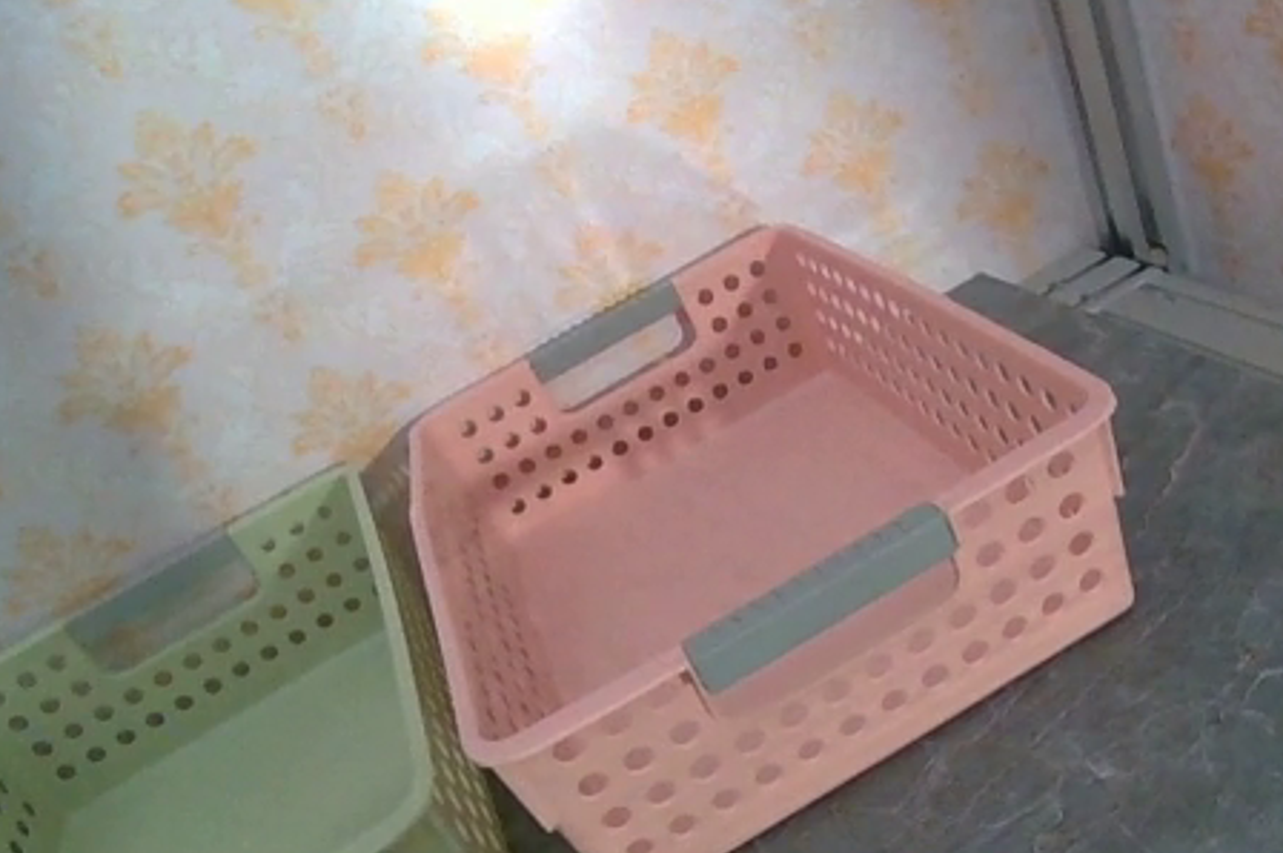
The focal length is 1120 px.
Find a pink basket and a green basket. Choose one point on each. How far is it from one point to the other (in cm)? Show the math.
Pink basket: pixel (725, 573), depth ≈ 47.2 cm
Green basket: pixel (193, 814), depth ≈ 47.9 cm
Offset across the image ≈ 25.3 cm
Depth offset = 47.9 - 47.2 = 0.7 cm
Straight-line distance = sqrt(offset across the image^2 + depth offset^2) = sqrt(25.3^2 + 0.7^2) = 25.3 cm
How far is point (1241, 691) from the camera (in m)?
0.325
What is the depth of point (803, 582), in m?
0.303
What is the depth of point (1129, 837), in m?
0.300
